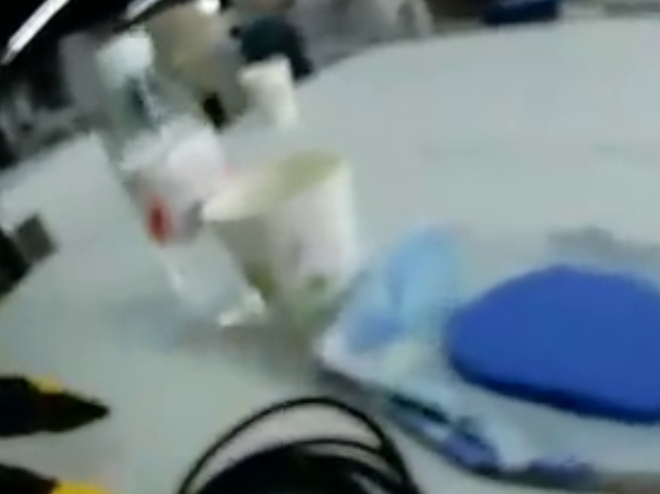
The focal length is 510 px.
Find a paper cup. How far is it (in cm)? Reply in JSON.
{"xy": [282, 217], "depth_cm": 21.2}
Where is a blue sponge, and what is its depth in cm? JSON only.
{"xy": [582, 341], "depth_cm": 19.2}
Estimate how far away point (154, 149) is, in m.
0.233
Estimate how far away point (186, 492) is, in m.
0.195
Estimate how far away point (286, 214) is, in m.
0.212
